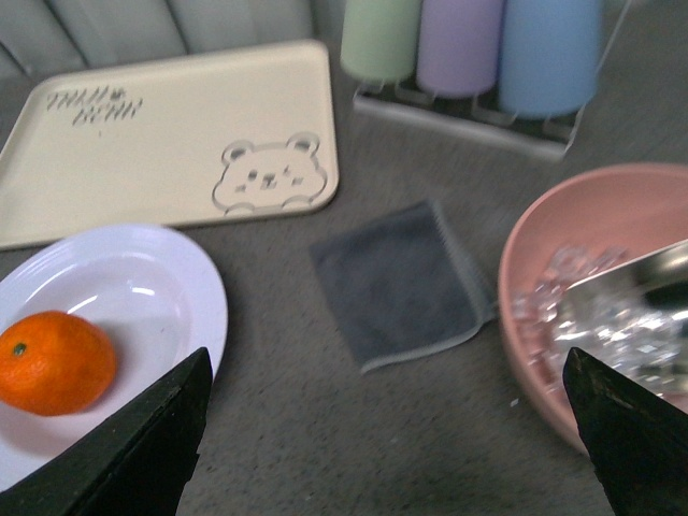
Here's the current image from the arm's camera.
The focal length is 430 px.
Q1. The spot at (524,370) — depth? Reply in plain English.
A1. The camera is 22.5 centimeters from the spot at (524,370).

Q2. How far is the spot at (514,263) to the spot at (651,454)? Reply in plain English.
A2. Estimated: 21.0 centimeters.

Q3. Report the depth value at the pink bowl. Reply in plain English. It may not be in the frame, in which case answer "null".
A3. About 29.3 centimeters from the camera.

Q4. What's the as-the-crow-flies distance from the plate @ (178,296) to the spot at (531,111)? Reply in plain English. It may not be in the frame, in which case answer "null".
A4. Around 33.8 centimeters.

